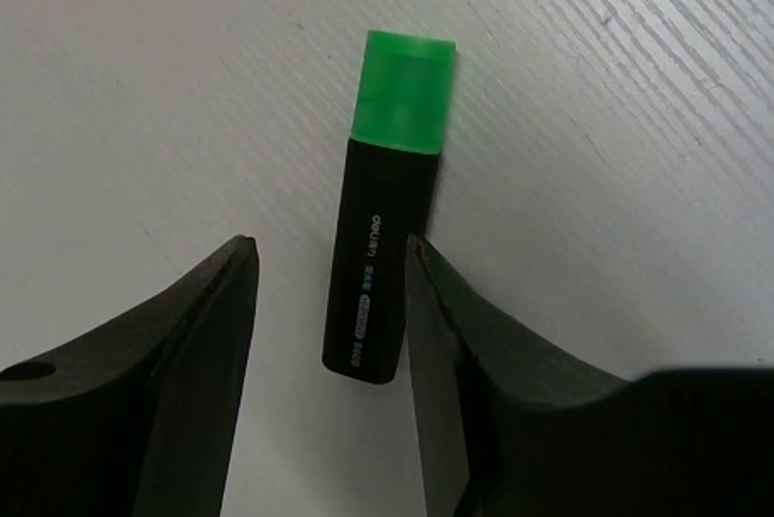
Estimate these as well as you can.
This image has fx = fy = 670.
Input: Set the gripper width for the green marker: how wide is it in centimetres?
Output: roughly 2.6 centimetres
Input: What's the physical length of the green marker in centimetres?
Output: I make the green marker about 10.4 centimetres.
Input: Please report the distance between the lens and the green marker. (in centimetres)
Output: Estimated at 18.8 centimetres.
